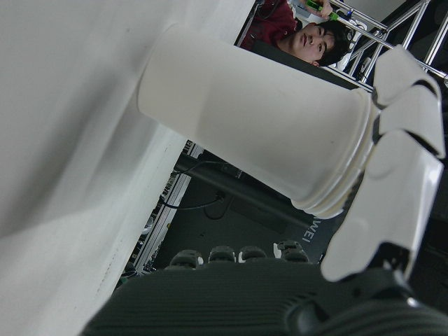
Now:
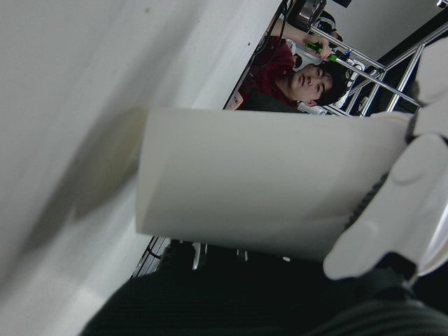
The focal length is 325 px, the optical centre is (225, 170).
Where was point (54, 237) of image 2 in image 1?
[107, 109]
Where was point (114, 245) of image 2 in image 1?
[142, 161]
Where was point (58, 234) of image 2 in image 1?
[110, 107]
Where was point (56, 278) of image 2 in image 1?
[104, 161]
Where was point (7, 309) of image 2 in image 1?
[74, 164]
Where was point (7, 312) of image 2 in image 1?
[73, 169]
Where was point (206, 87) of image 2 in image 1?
[218, 15]
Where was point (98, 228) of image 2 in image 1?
[133, 127]
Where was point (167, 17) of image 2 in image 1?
out of view
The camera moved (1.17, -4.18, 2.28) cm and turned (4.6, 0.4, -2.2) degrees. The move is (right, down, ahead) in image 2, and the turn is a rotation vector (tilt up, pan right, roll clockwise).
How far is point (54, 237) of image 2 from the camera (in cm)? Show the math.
Match in image 1: (107, 109)
Lens distortion: small
Without the rotation = (107, 109) rotated by (-4.6, -0.4, 2.2) degrees = (108, 131)
Parallax in y = 131 − 237 = -106 px
Pixels from centre = 131 − 170 = -39 px
Depth = (focal length × move down − pixels from centre × move ahead) ÷ parallax = (325 × (-4.18) − (-39) × 2.28) ÷ (-106) = (-1358.5 − (-88.92)) ÷ (-106) = -1269.58 ÷ (-106) = 12.0 cm
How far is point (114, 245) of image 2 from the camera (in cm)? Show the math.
Match in image 1: (142, 161)
Lens distortion: small
Without the rotation = (142, 161) rotated by (-4.6, -0.4, 2.2) degrees = (139, 184)
Parallax in y = 184 − 245 = -61 px
Pixels from centre = 184 − 170 = 14 px
Depth = (focal length × move down − pixels from centre × move ahead) ÷ parallax = (325 × (-4.18) − 14 × 2.28) ÷ (-61) = (-1358.5 − 31.92) ÷ (-61) = -1390.42 ÷ (-61) = 22.8 cm
